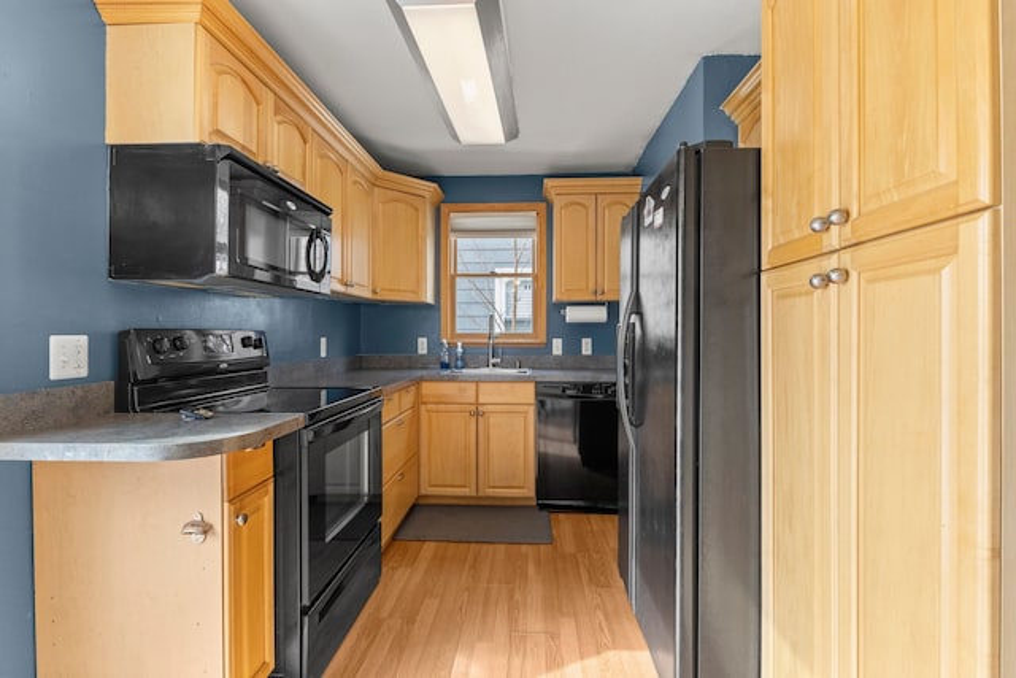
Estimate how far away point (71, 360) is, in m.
1.46
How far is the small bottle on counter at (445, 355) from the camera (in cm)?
408.2
